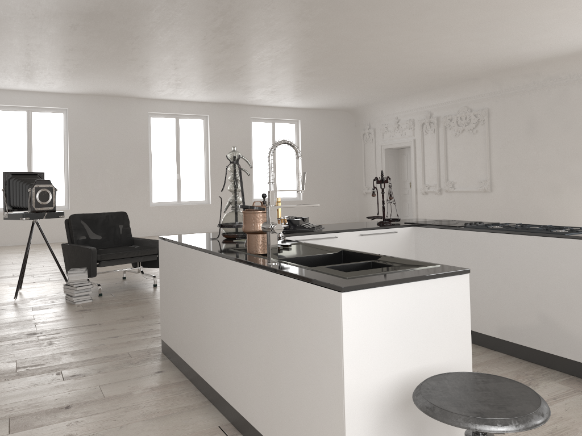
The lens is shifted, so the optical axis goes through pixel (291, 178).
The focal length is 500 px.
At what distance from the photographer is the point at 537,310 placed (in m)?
3.37

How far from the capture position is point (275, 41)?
885 centimetres

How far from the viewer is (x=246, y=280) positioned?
243cm

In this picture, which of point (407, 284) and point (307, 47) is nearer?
point (407, 284)

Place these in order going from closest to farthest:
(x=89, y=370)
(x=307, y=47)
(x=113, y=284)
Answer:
(x=89, y=370), (x=113, y=284), (x=307, y=47)

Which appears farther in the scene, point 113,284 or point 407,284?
point 113,284

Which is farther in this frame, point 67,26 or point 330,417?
point 67,26

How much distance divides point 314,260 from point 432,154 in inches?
488

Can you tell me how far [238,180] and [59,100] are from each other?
36.3ft

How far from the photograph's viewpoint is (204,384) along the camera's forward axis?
9.84 feet

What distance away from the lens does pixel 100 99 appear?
13.4 m

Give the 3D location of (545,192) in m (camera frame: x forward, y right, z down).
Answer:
(11.32, 5.73, 0.34)

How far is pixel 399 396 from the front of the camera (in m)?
1.85

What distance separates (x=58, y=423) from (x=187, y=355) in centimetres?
83

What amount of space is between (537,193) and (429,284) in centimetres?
1083

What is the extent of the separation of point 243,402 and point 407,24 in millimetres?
6983

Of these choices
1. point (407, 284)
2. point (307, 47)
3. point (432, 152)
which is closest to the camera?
point (407, 284)

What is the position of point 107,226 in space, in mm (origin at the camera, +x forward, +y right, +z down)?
(6821, -2496, 658)

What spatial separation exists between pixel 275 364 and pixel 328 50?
8068mm

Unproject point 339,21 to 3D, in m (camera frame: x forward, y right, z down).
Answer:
(7.87, 0.76, -2.45)

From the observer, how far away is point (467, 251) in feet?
12.7

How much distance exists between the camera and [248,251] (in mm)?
2677

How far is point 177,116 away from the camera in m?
14.5
